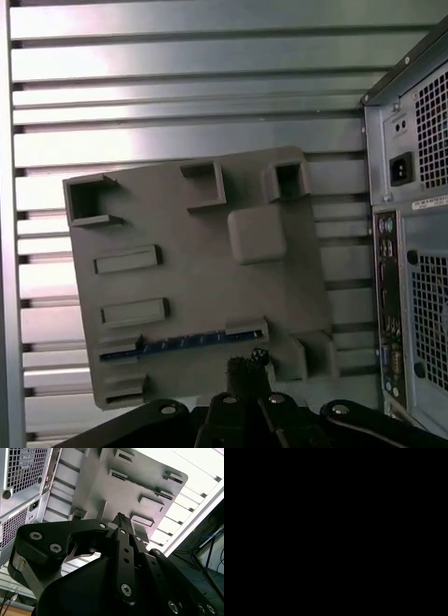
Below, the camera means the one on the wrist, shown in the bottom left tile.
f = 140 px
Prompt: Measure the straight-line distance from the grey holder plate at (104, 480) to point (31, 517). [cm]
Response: 18.5 centimetres

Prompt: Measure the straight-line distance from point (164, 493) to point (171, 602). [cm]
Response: 25.1 centimetres

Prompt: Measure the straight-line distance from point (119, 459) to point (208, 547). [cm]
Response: 132.1 centimetres

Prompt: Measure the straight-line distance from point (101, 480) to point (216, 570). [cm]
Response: 162.7 centimetres

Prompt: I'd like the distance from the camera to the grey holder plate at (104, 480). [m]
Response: 0.295 metres

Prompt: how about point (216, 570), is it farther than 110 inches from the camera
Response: no

